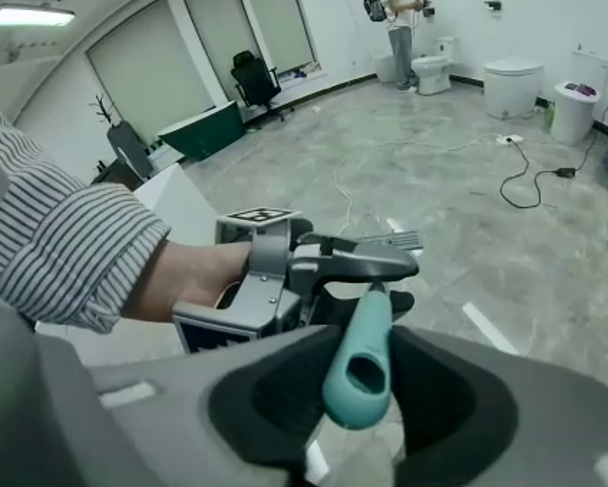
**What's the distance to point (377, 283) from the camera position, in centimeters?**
It's roughly 18.3 centimeters from the lens.

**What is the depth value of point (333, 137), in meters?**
The camera is 2.037 meters from point (333, 137).

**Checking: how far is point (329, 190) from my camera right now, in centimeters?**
I'd say 148.4 centimeters.

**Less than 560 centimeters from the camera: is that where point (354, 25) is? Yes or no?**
Yes.

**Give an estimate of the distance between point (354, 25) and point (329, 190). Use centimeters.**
I'd say 369.6 centimeters.

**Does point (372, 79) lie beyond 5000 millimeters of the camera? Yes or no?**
No.

